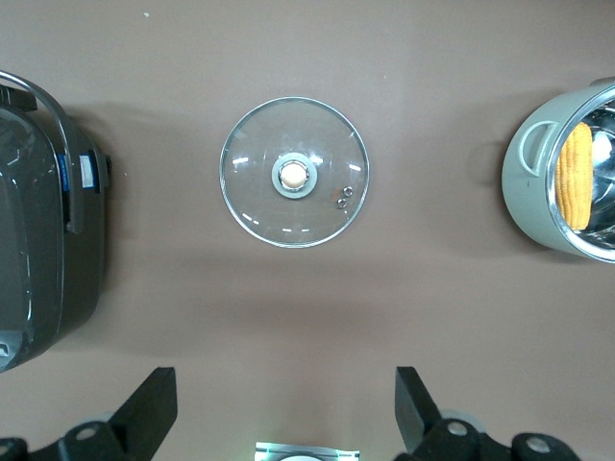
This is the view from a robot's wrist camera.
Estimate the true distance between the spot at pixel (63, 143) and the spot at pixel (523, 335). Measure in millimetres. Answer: Around 762 millimetres
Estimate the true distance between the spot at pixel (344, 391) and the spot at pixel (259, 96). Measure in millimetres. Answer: Around 525 millimetres
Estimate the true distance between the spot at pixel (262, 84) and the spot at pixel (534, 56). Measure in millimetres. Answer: Around 424 millimetres
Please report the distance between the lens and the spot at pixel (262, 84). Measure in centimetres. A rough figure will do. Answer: Around 58 centimetres
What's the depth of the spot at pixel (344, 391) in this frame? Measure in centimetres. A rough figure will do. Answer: Around 67 centimetres
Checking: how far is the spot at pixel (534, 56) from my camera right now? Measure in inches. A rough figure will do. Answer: Around 23 inches
